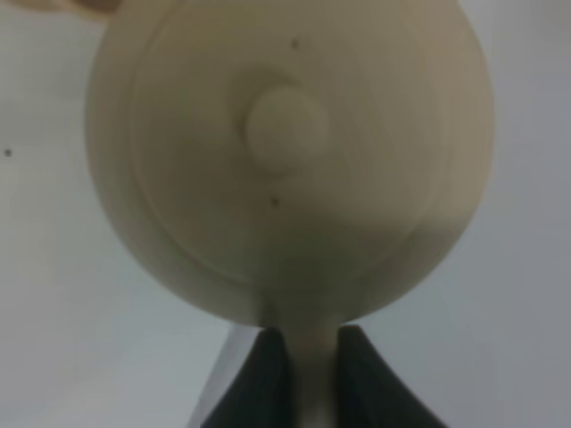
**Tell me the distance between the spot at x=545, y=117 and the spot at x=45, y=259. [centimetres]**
About 29cm

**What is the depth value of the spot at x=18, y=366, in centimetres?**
About 28cm

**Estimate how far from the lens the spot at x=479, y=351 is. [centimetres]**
About 37cm

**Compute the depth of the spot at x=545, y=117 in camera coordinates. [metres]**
About 0.33m

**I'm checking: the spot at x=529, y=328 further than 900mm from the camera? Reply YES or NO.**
NO

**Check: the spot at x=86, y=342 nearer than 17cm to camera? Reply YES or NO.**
NO

